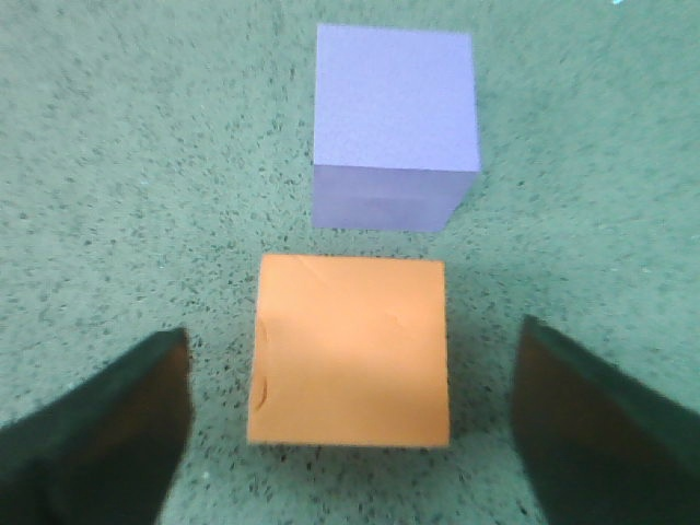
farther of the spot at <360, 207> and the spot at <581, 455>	The spot at <360, 207>
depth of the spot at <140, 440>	8.5 centimeters
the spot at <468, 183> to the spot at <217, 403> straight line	13.3 centimeters
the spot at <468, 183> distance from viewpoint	20.4 centimeters
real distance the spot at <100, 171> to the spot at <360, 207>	12.6 centimeters
